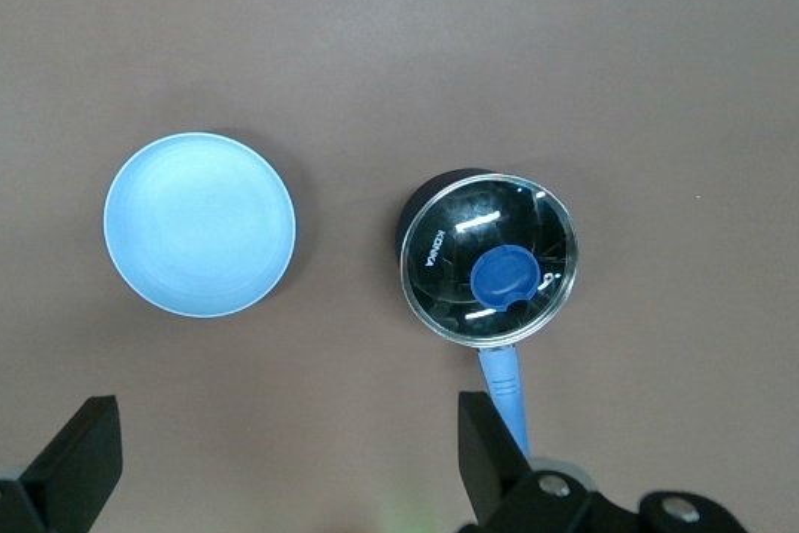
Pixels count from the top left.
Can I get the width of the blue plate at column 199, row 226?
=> 19.8 cm.
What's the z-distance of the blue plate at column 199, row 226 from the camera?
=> 62.3 cm.
